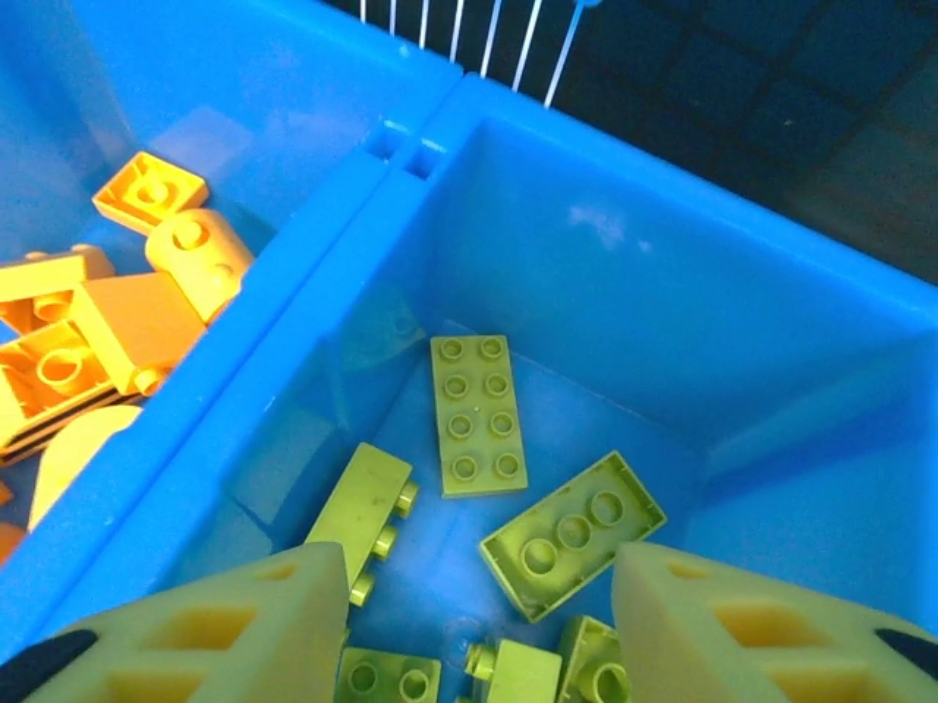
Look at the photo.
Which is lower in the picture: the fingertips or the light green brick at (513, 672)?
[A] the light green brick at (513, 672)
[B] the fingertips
A
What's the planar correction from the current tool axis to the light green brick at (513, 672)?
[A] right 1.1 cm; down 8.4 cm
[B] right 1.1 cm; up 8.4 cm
A
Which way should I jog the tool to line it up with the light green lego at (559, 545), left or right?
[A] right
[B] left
A
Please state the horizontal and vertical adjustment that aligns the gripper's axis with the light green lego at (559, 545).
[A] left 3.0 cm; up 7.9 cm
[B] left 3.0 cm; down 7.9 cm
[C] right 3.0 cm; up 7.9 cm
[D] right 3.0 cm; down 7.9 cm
D
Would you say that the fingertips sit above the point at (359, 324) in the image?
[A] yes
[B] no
B
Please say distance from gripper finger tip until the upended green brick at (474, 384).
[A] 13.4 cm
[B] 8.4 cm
A
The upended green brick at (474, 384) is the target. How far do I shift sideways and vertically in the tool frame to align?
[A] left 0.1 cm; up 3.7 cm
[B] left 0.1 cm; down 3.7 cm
B
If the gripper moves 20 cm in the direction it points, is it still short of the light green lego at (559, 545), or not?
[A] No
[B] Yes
A
